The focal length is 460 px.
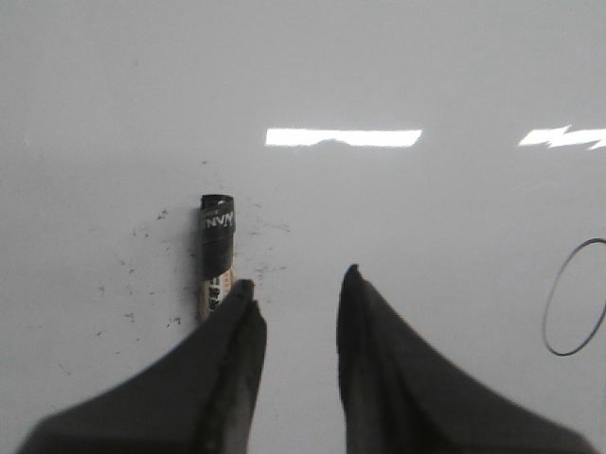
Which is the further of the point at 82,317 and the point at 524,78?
the point at 524,78

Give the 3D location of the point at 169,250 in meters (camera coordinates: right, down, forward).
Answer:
(-0.087, 0.029, 0.303)

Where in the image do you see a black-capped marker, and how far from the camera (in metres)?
(216,237), 0.279 metres

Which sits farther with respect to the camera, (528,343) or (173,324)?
(528,343)

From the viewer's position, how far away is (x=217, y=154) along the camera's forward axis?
0.30m

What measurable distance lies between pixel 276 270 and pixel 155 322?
85 mm

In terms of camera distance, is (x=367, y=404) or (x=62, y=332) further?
(x=62, y=332)

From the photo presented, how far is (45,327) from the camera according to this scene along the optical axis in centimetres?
29.6

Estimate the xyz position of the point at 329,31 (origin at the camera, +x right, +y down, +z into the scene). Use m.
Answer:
(0.017, -0.113, 0.302)

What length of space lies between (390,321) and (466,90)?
26.6cm

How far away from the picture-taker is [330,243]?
1.049 ft

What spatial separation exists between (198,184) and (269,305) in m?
0.09

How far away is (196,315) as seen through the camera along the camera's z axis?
0.31 m

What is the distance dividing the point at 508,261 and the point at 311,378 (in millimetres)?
166

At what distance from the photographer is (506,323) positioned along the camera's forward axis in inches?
13.63

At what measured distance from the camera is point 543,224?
0.34m

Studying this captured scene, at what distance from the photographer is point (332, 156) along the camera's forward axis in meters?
0.31

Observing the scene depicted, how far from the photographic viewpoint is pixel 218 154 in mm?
302
